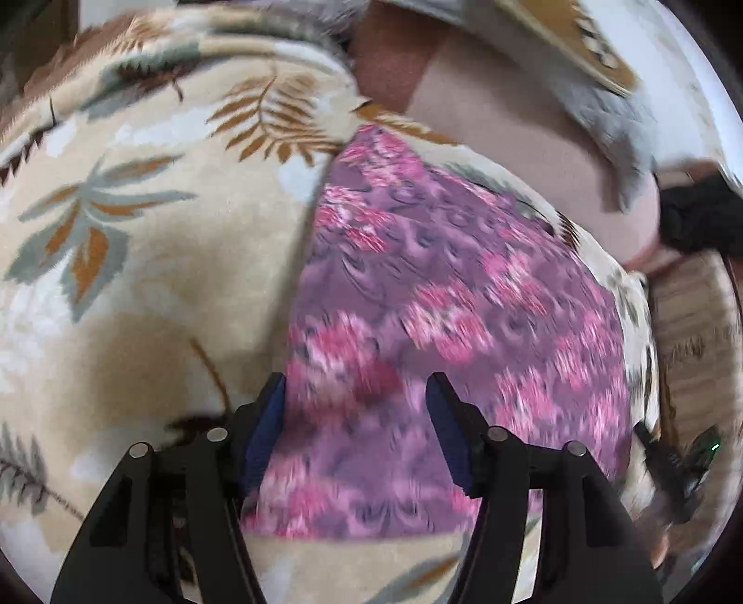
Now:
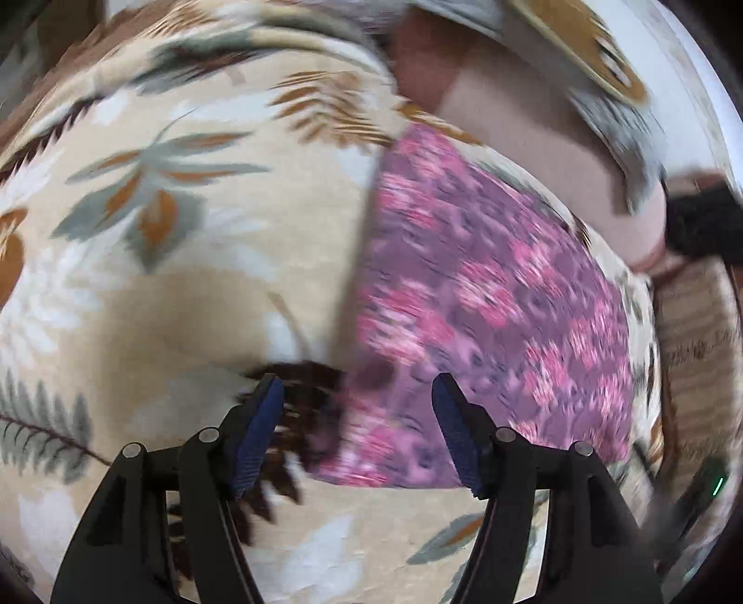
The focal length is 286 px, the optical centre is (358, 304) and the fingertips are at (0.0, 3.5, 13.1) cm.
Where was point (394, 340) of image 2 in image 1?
[324, 388]
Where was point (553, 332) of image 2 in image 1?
[533, 357]
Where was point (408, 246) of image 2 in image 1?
[347, 274]
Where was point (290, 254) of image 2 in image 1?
[212, 291]
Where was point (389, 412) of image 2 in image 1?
[320, 469]
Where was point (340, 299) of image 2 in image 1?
[265, 340]
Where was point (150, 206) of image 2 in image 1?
[81, 246]
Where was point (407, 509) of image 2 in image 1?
[356, 557]
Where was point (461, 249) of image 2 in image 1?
[416, 271]
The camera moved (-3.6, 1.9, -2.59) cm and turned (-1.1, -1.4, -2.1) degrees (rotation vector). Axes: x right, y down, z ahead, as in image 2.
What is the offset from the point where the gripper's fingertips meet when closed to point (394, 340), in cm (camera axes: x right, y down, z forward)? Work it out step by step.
Match in image 1: (324, 388)
Lens distortion: small
Without the rotation = (324, 388) rotated by (1.1, 1.4, 2.1) degrees = (328, 381)
Disparity in x = 328 − 394 = -66 px
Pixels from centre = 328 − 358 = -30 px
Depth = (focal length × move right − pixels from centre × move ahead) / disparity = (286 × (-3.6) − (-30) × (-2.59)) / (-66) = (-1029.6 − 77.7) / (-66) = -1107.3 / (-66) = 16.8 cm
Right of the camera = (x − centre x) × depth / focal length = (394 − 358) × 16.8 / 286 = 2.1 cm
Down from the camera = (y − centre y) × depth / focal length = (340 − 304) × 16.8 / 286 = 2.1 cm
Offset = (right, down, depth) − fingertips = (2.1, 2.1, 16.8) − (0.0, 3.5, 13.1) = (2.1, -1.4, 3.7) cm
Between the fingers? no
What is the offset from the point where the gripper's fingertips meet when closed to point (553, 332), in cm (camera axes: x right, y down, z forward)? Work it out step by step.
Match in image 1: (533, 357)
Lens distortion: too large to triangulate
Depth by eye ≈ 23.4 cm
Right of the camera ≈ 19.3 cm
Down from the camera ≈ 2.8 cm
Offset = (right, down, depth) − fingertips = (19.3, 2.8, 23.4) − (0.0, 3.5, 13.1) = (19.3, -0.7, 10.3) cm
Between the fingers? no
